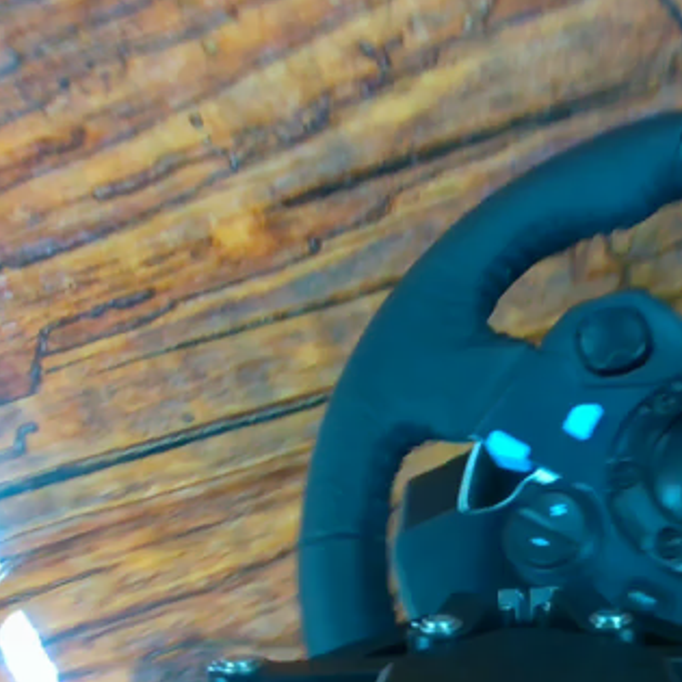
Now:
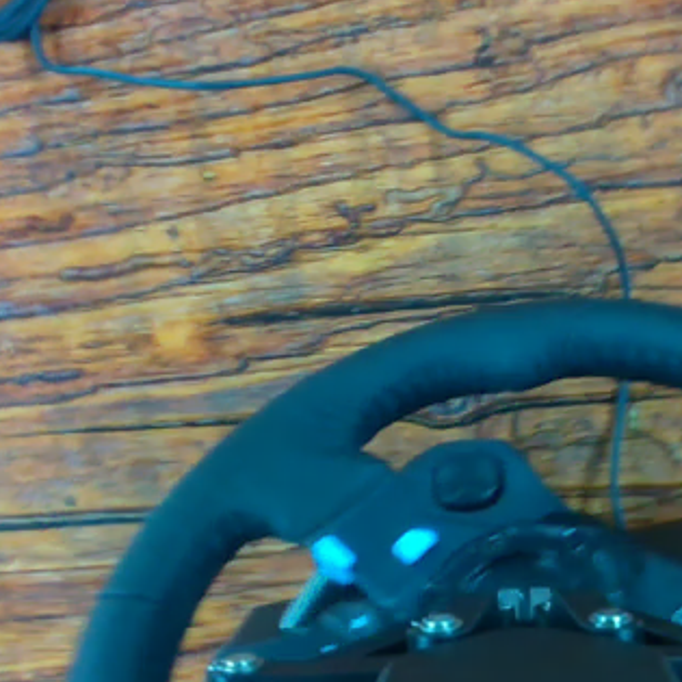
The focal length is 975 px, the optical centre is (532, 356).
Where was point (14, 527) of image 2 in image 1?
[140, 454]
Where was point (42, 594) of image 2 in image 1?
[190, 509]
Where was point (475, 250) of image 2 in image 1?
[523, 62]
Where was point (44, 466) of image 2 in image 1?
[149, 391]
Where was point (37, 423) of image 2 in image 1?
[127, 351]
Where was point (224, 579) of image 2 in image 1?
hidden
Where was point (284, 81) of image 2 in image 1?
out of view
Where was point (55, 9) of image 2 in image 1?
out of view
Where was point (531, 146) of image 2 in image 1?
out of view
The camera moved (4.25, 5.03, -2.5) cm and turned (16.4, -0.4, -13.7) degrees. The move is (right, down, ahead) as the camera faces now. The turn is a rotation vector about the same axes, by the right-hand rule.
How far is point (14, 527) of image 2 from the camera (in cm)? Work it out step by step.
Match in image 1: (140, 454)
Lens distortion: small
Corrected for the turn = (140, 454) rotated by (-16.4, 0.4, 13.7) degrees = (78, 645)
Disparity in y = 645 - 527 = 118 px
Pixels from centre = 645 - 356 = 289 px
Depth = (focal length * move down - pixels from centre * move ahead) / disparity = (975 * 5.03 - 289 * (-2.5)) / 118 = (4904.25 - (-722.5)) / 118 = 5626.75 / 118 = 47.7 cm
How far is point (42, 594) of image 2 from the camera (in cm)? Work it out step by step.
Match in image 1: (190, 509)
Lens distortion: small
Corrected for the turn = (190, 509) rotated by (-16.4, 0.4, 13.7) degrees = (108, 718)
Disparity in y = 718 - 594 = 124 px
Pixels from centre = 718 - 356 = 362 px
Depth = (focal length * move down - pixels from centre * move ahead) / disparity = (975 * 5.03 - 362 * (-2.5)) / 124 = (4904.25 - (-905)) / 124 = 5809.25 / 124 = 46.8 cm
